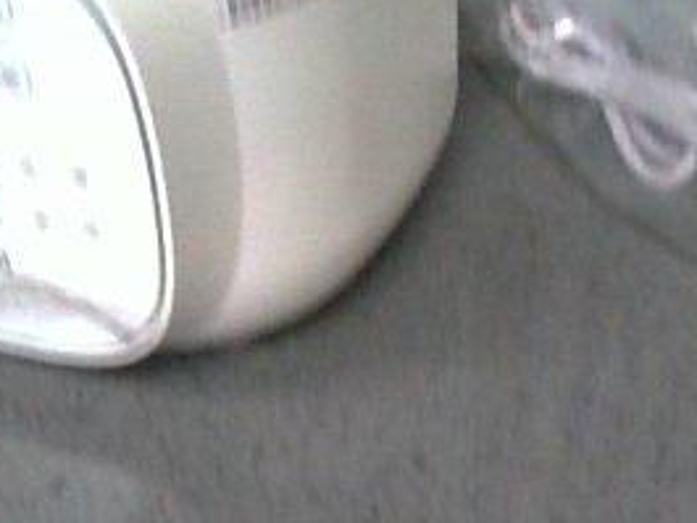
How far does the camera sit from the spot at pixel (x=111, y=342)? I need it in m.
0.309 m

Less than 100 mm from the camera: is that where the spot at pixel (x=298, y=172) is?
No

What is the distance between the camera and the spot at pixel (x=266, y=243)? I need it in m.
0.305 m

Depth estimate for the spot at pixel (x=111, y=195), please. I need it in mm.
277 mm

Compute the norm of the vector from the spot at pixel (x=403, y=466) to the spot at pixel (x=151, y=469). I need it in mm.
75 mm

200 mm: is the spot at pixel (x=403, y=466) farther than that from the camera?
Yes

